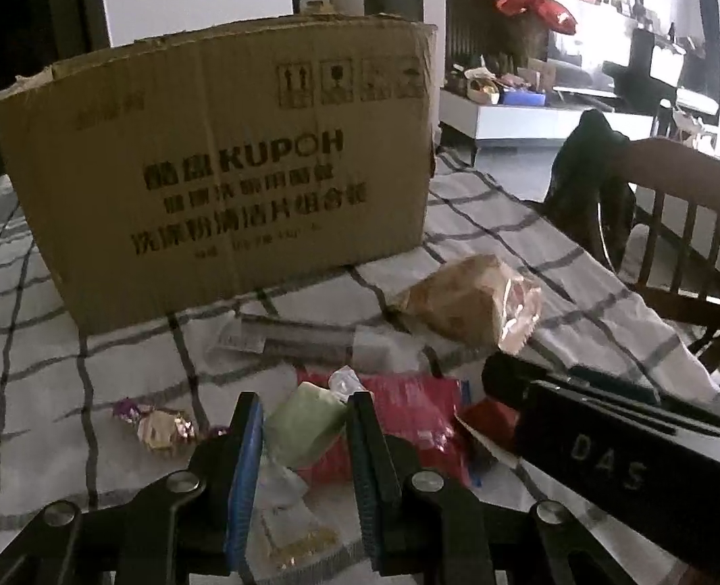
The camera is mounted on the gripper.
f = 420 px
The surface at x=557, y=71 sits 2307 mm from the camera.
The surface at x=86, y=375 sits 187 mm from the camera.
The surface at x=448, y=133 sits 2359 mm from the camera.
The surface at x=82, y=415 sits 167 mm from the camera.
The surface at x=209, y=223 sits 202 mm from the camera.
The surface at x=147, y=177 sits 171 mm from the camera.
